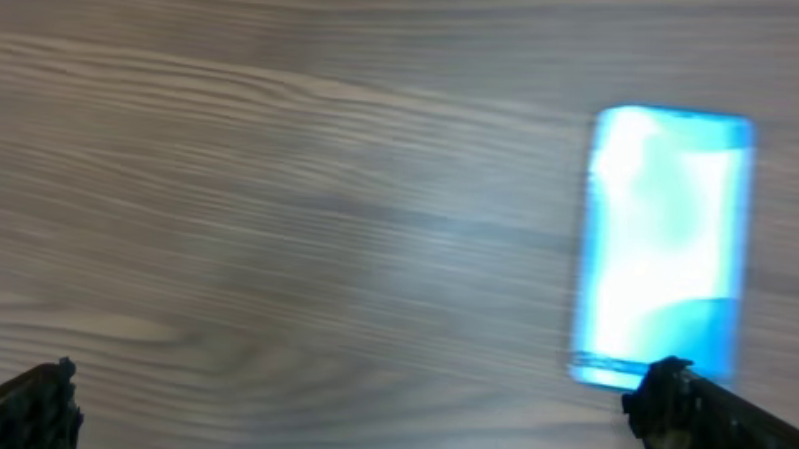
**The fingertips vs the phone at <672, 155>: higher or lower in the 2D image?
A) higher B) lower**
B

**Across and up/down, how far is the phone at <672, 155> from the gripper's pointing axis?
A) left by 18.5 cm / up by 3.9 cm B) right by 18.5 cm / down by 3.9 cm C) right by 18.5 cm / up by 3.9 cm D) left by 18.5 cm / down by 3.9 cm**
B

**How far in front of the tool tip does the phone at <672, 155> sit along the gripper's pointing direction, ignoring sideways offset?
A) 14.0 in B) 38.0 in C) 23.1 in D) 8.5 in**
D

